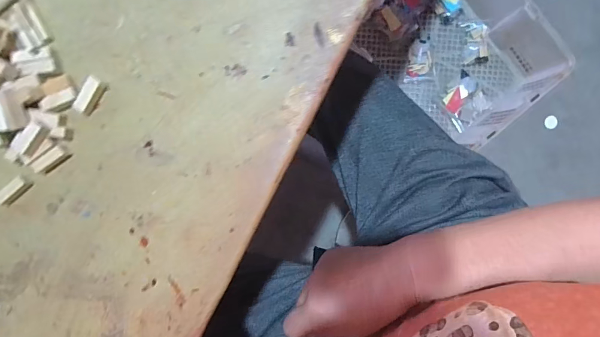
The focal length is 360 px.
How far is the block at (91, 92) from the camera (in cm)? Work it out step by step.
Opposite edges: (98, 78), (79, 113)
True size: about 2.7 cm
Size in the image = sqrt((98 - 79)^2 + (113 - 78)^2) = 40 px
Distance from the camera = focal length * true size / size in the image = 360 * 2.7 / 40 = 24.3 cm
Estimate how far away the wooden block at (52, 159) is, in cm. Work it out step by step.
Opposite edges: (33, 172), (66, 148)
True size: about 2.8 cm
Size in the image = sqrt((66 - 33)^2 + (172 - 148)^2) = 41 px
Distance from the camera = focal length * true size / size in the image = 360 * 2.8 / 41 = 24.6 cm
